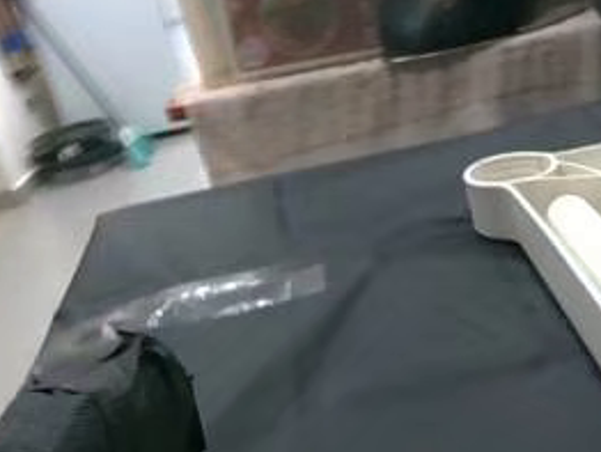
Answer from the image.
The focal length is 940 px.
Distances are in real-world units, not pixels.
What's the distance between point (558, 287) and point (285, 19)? about 72.8 cm
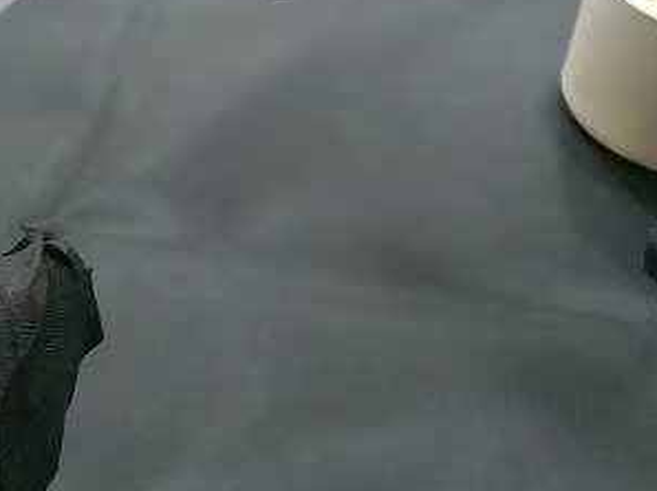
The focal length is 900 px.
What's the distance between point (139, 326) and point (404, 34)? about 13.0 cm
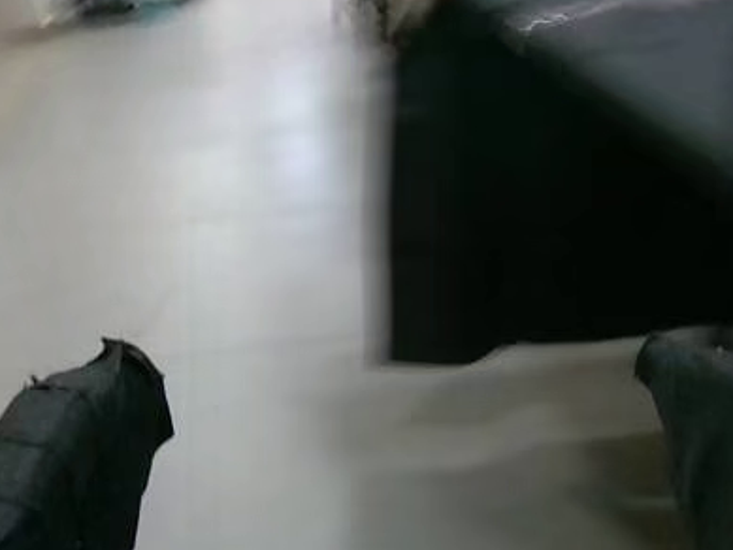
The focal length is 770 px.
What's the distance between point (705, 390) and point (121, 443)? about 6.8 cm
